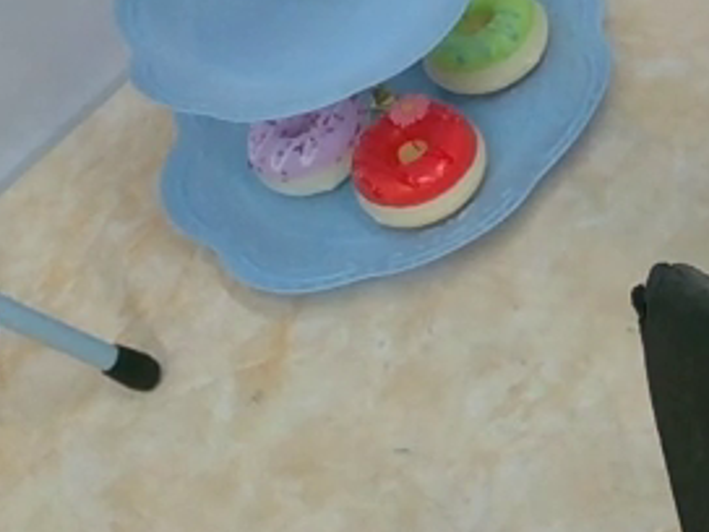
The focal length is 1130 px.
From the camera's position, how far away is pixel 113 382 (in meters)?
0.597

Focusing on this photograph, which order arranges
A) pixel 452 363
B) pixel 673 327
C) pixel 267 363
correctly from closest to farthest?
pixel 673 327 < pixel 452 363 < pixel 267 363

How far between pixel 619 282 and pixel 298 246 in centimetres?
16.5

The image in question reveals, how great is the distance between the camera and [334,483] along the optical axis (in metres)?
0.515

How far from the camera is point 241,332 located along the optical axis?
583 millimetres

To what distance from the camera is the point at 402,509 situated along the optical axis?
19.55 inches

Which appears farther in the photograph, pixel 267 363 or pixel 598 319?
pixel 267 363

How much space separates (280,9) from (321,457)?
0.698 ft

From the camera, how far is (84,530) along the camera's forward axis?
556mm

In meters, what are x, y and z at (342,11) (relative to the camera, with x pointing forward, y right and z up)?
(0.522, -0.006, 0.120)

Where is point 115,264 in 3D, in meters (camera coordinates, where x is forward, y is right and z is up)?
(0.644, -0.137, 0.002)

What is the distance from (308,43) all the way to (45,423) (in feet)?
0.817

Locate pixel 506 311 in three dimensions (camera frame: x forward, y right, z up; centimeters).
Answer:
(52.7, 6.9, -2.0)

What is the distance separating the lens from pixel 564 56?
1.908ft

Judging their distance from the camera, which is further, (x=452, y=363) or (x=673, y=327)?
(x=452, y=363)

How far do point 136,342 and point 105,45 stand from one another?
0.799 ft

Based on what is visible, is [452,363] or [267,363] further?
[267,363]

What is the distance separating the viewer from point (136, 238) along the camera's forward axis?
65.0cm

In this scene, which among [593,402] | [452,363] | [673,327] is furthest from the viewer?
[452,363]

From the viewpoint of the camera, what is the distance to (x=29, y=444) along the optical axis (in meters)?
0.598

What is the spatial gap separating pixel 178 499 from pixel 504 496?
15.8 centimetres

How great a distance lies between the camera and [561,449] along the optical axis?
0.483m

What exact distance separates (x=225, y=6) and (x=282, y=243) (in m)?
0.126
